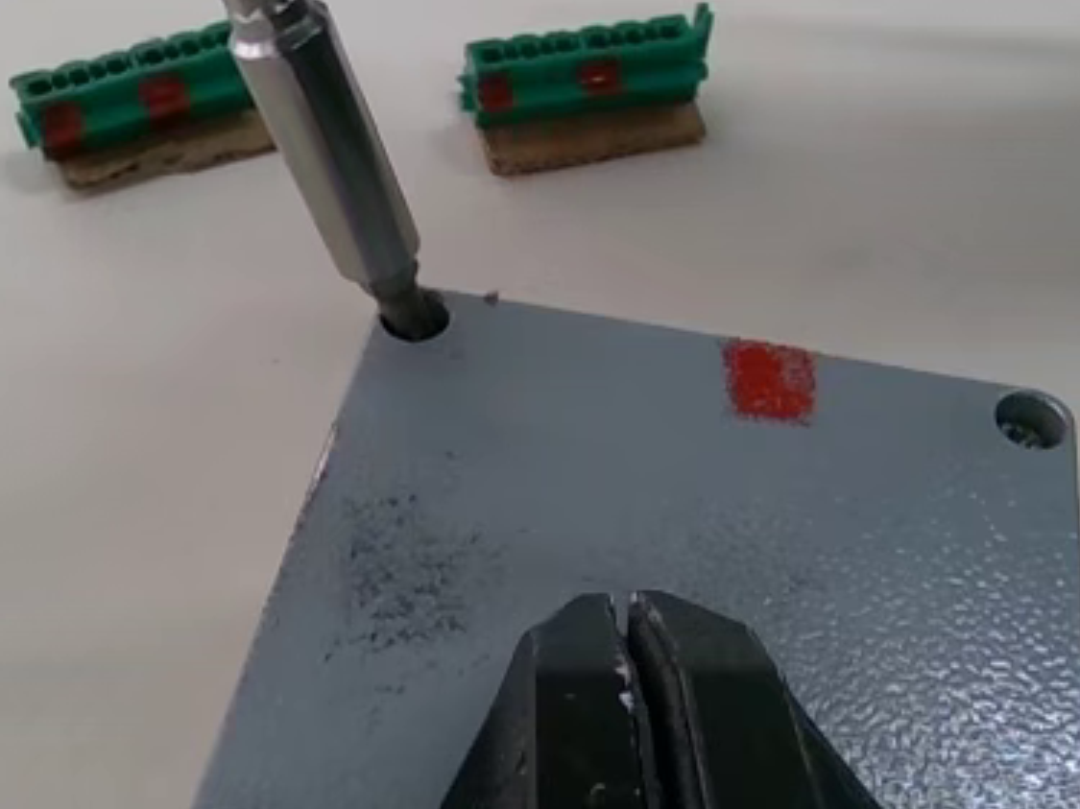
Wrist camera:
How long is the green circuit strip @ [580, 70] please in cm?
4.5
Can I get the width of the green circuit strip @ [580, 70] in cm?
1.4
